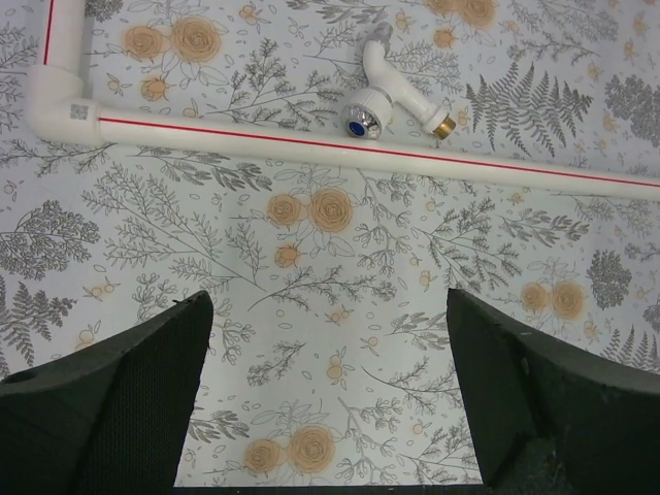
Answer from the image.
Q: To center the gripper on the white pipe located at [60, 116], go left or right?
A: left
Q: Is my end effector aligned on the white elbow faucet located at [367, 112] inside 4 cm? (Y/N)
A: N
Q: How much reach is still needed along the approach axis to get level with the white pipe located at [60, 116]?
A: about 18.1 cm
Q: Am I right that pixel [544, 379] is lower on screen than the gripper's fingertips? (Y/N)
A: Y
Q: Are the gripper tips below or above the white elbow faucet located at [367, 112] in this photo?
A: below
